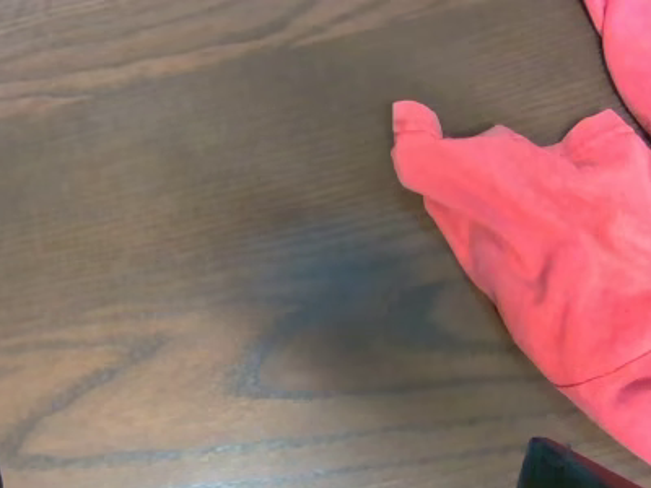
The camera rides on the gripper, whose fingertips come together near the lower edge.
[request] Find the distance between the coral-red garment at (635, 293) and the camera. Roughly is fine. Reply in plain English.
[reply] The photo places the coral-red garment at (635, 293) at a depth of 26 cm.
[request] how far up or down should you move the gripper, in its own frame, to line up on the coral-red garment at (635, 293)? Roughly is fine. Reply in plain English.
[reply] The TCP, moving up or down in the gripper frame to center on the coral-red garment at (635, 293), needs to go 4 cm down.
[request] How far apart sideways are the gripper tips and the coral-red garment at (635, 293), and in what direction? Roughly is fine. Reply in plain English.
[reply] The TCP must translate sideways to align with the coral-red garment at (635, 293), by 19 cm to the right.
